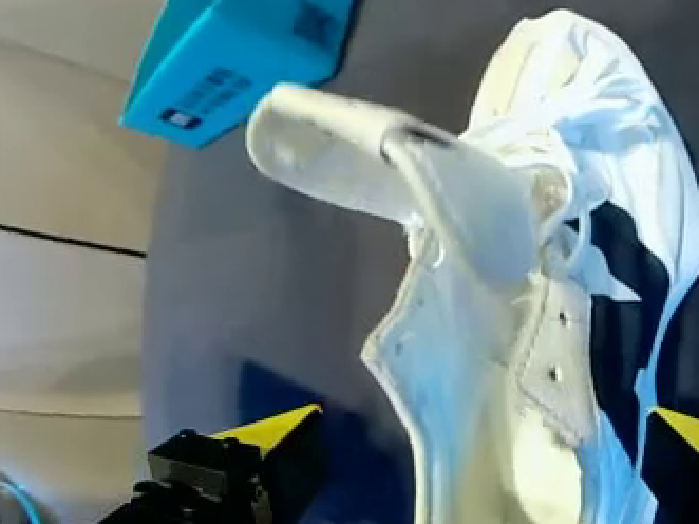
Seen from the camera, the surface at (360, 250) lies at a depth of 13.1 inches.
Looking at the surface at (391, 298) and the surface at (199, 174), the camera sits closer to the surface at (391, 298).
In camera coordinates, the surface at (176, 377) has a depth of 25.2 inches.
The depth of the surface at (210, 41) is 14.1 inches.
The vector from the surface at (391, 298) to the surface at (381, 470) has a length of 4.9 inches.
